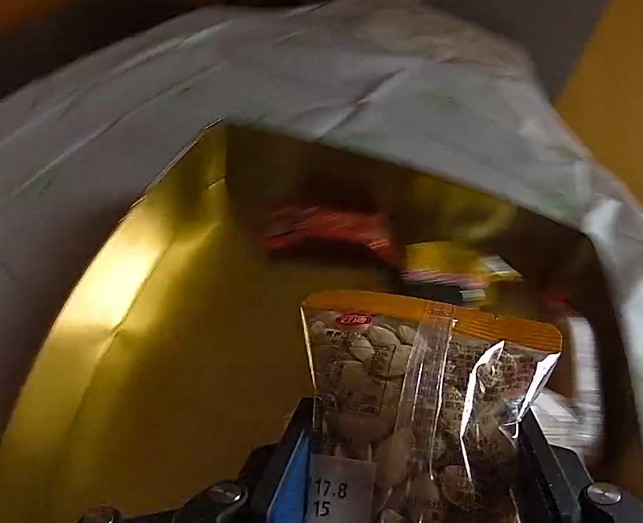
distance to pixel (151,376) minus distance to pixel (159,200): -3 cm
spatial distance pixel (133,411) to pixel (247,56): 39 cm
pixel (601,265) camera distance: 24 cm
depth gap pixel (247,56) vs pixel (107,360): 25 cm
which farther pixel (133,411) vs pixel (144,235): pixel (144,235)
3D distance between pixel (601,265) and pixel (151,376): 27 cm
